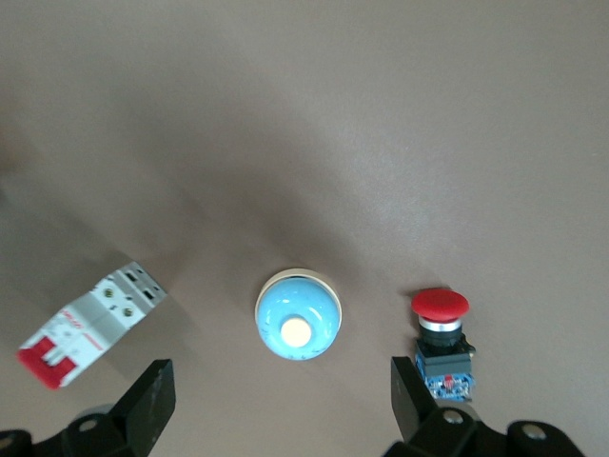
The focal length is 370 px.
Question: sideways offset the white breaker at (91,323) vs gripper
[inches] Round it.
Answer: Close to 5 in left.

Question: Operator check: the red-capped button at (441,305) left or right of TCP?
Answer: Right, that's it.

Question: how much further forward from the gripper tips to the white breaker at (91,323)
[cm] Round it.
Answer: The white breaker at (91,323) is 6 cm ahead.

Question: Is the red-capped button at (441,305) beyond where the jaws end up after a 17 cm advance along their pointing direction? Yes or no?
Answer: No

